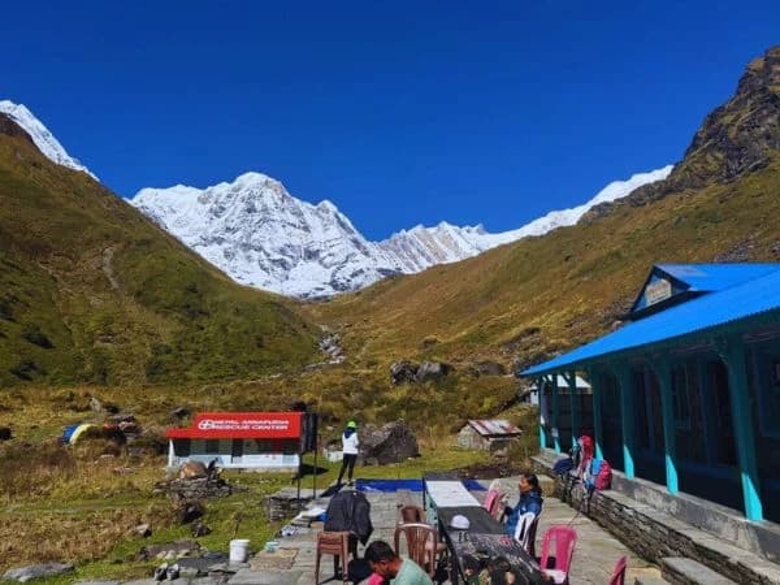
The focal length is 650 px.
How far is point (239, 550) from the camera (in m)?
9.04
